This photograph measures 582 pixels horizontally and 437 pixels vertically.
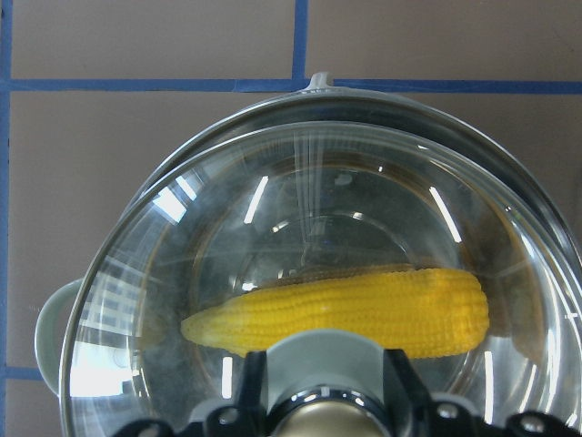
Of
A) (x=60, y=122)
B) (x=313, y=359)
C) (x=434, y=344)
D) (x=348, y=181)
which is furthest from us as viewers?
(x=60, y=122)

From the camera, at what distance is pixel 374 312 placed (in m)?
0.23

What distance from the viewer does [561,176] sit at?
0.32 metres

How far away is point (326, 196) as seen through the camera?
265 millimetres

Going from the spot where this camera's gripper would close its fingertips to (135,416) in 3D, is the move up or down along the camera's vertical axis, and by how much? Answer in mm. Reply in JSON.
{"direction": "down", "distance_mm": 46}

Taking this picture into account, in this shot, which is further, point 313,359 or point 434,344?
point 434,344

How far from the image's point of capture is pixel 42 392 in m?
0.34

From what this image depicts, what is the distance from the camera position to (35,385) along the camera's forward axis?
34.4cm

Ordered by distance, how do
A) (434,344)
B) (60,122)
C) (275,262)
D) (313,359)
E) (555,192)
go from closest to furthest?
(313,359) → (434,344) → (275,262) → (555,192) → (60,122)

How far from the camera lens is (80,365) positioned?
201 mm

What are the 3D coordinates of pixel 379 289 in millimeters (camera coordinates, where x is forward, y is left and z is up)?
(236, -47, -42)

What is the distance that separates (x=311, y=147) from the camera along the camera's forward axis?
22.5cm

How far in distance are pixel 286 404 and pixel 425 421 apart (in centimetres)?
4.1

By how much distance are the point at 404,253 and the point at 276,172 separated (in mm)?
102

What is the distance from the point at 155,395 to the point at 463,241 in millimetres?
198

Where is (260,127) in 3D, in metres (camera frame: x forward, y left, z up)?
(0.209, 0.018, 0.044)

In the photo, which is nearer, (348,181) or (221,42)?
(348,181)

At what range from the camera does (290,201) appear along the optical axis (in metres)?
0.27

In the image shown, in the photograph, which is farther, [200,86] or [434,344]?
[200,86]

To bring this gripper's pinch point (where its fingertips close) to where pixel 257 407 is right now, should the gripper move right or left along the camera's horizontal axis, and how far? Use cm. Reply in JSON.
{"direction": "left", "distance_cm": 2.2}

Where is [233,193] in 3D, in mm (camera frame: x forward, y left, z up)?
(244, 37, 13)

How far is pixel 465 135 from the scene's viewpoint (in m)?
0.20

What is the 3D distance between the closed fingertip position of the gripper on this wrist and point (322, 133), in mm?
114

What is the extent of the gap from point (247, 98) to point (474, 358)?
9.46 inches

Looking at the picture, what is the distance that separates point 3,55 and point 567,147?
1.489 ft

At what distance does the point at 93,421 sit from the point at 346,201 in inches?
7.14

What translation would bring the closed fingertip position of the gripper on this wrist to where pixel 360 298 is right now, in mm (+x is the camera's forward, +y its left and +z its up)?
(76, -25, 14)
